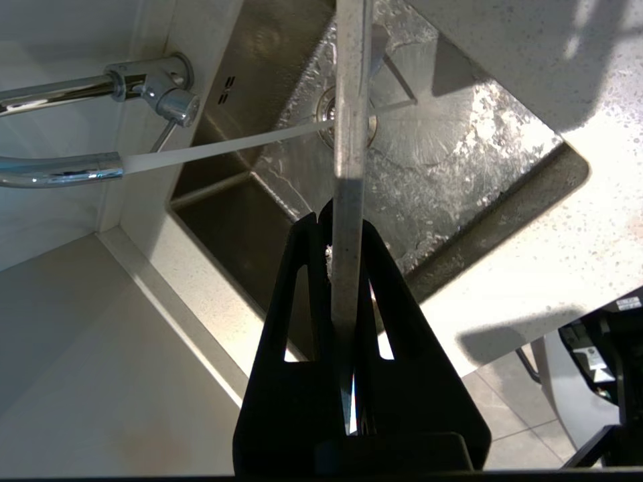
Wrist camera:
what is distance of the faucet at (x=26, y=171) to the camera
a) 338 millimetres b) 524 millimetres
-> a
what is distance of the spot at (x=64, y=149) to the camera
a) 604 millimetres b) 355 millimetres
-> a
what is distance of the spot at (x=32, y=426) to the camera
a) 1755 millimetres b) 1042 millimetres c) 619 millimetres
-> c
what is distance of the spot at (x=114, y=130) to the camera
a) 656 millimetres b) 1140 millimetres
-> a
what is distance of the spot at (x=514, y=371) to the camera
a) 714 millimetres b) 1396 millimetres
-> b
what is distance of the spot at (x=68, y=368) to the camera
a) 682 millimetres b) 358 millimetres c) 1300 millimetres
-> a
